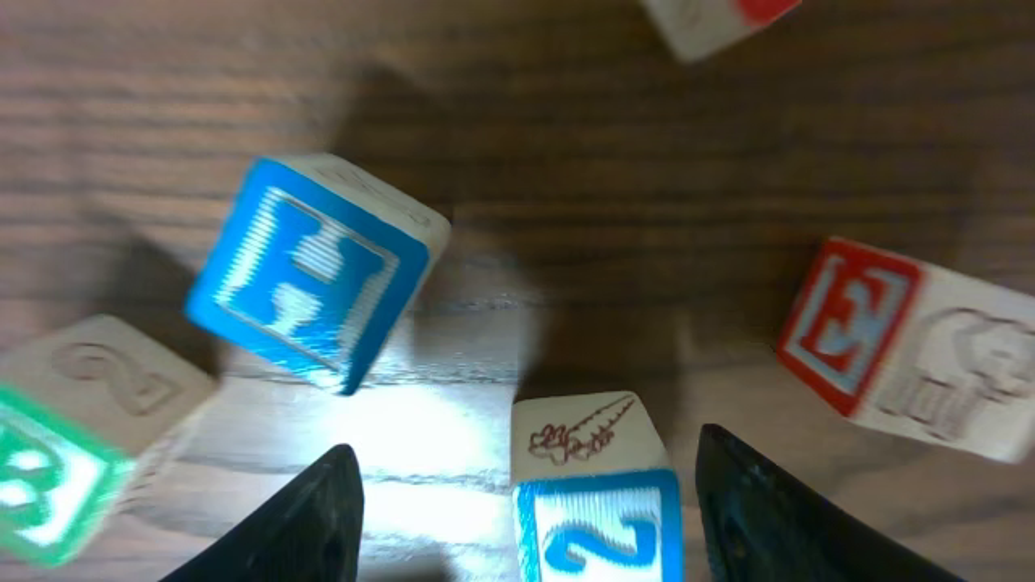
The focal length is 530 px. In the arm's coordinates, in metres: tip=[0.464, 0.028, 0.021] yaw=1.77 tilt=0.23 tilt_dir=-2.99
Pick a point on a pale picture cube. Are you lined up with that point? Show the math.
Pale picture cube: pixel (599, 516)
Spot straight below the gripper: (511, 480)
Gap right in the picture ≈ 0.016 m
Gap up in the picture ≈ -0.006 m
Picture right, in the arm's axes = (cos(yaw), sin(yaw)) = (cos(1.77), sin(1.77)) = (-0.198, 0.980)
Picture up, in the arm's axes = (-sin(yaw), cos(yaw)) = (-0.980, -0.198)
Move = gap right · picture right + gap up · picture up = 0.016 · (-0.198, 0.980) + (-0.006) · (-0.980, -0.198) = (0.003, 0.017) m
New position = tip + move = (0.464, 0.028) + (0.003, 0.017) = (0.467, 0.045) m
Length of the move = √(0.003² + 0.017²) = 0.017 m
Lined up (within 0.02 m)? 0.017 < 0.02, so yes
